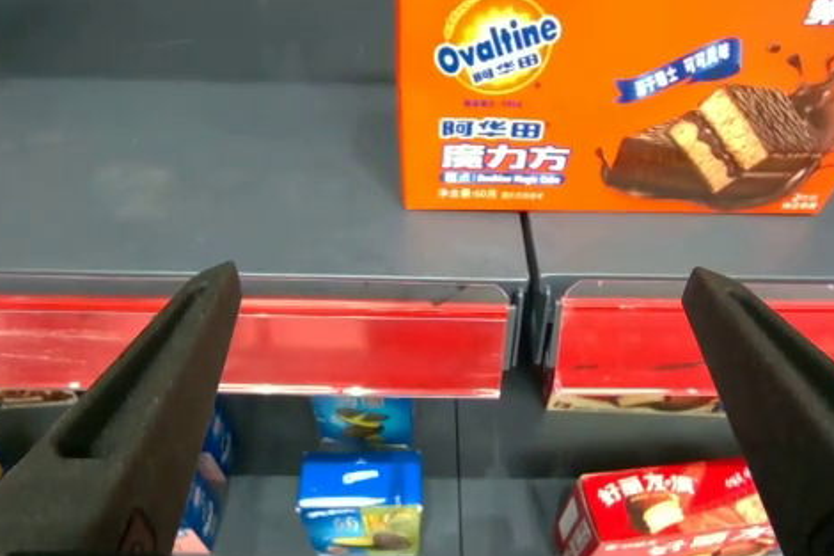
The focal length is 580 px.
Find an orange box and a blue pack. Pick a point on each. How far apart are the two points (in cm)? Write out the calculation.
Orange box: at (666, 96), depth ≈ 20.2 cm
Blue pack: at (362, 487), depth ≈ 47.6 cm
Offset across the image ≈ 26.1 cm
Depth offset = 47.6 − 20.2 = 27.4 cm
Total distance = √(offset across the image² + depth offset²) = √(26.1² + 27.4²) = 37.8 cm
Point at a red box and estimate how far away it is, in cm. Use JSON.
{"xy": [653, 517], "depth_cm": 47.5}
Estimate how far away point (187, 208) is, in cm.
24.7
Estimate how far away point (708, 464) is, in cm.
50.3
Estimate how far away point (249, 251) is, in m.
0.23
